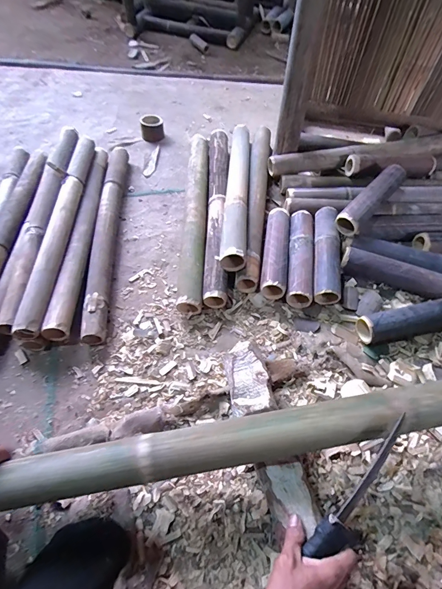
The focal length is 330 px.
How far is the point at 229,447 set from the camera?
0.48 metres

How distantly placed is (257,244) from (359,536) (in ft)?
1.97

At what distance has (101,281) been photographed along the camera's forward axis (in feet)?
2.46

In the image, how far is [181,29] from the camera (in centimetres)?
205.6

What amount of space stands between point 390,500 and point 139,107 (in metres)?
1.33

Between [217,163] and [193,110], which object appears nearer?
[217,163]

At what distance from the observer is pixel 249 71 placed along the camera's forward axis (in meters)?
1.95

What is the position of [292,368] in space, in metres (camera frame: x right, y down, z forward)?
(0.142, 0.146, 0.646)

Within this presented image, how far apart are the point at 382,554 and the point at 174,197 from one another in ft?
3.02

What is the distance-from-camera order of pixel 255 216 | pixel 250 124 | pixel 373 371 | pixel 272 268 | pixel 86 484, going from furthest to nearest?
pixel 250 124 → pixel 255 216 → pixel 272 268 → pixel 373 371 → pixel 86 484

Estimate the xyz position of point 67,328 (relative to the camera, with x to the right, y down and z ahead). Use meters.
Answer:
(-0.300, 0.069, 0.664)

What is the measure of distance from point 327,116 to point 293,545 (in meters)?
1.17

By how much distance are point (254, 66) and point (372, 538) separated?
223.9 centimetres

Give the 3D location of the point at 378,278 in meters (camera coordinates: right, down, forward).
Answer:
(0.378, -0.037, 0.785)

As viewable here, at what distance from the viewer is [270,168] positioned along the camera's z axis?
94.7 cm

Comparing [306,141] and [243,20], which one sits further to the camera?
[243,20]

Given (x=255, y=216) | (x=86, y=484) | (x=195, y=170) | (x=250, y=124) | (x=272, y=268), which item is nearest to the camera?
(x=86, y=484)

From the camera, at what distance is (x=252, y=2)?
2.07m

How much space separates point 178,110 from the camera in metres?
1.25

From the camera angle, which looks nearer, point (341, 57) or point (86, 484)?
point (86, 484)

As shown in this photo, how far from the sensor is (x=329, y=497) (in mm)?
536

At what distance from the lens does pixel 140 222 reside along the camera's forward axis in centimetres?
91.3

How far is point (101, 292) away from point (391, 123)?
3.377ft
